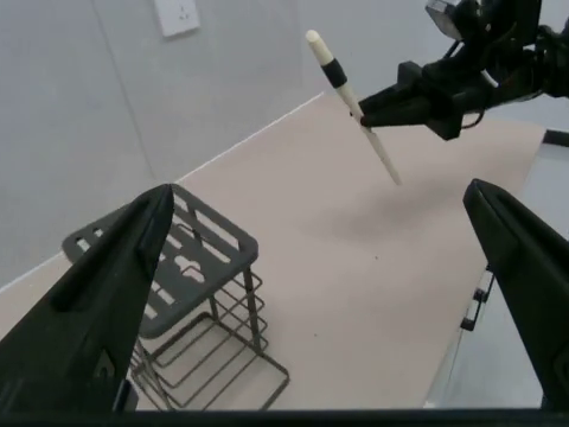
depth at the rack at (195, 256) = 31 cm.
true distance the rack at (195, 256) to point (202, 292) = 4 cm.
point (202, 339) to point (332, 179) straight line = 41 cm.
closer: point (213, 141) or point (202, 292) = Point (202, 292).
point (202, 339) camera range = 46 cm.
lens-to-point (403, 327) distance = 45 cm.
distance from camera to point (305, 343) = 45 cm.
